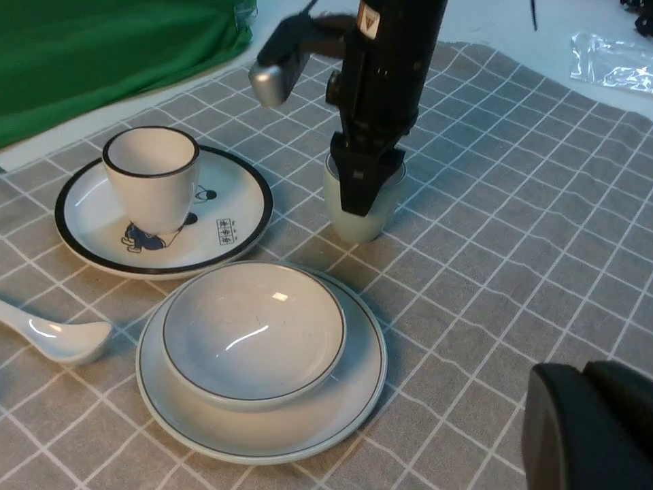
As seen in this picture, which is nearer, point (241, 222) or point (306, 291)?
point (306, 291)

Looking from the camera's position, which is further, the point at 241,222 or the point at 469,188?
the point at 469,188

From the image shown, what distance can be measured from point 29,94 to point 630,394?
0.675 m

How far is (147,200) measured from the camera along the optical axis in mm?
511

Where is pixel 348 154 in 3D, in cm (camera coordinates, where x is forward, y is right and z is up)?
(47.6, 1.7, 7.0)

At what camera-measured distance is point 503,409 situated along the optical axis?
0.457 metres

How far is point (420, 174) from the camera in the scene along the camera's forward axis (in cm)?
67.9

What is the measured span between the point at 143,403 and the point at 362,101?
0.265 metres

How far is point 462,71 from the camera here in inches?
34.09

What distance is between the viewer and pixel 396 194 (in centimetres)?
53.7

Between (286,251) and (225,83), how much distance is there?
1.053ft

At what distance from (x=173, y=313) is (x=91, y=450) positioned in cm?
10.3

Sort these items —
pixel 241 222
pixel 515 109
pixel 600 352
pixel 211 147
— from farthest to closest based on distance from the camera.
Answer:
1. pixel 515 109
2. pixel 211 147
3. pixel 241 222
4. pixel 600 352

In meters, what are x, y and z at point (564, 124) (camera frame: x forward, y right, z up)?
(0.780, 0.303, 0.153)

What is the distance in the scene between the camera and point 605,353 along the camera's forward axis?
0.504 m

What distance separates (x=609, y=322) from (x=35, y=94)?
23.76 inches

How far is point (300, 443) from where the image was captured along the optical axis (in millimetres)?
407

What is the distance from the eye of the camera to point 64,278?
51.6 centimetres

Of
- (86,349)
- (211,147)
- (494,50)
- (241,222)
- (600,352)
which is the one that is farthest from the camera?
(494,50)

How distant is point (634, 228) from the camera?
2.075ft

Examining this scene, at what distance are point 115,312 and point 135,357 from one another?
0.050m

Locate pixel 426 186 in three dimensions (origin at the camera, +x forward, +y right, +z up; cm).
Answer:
(66.2, 10.8, 6.3)
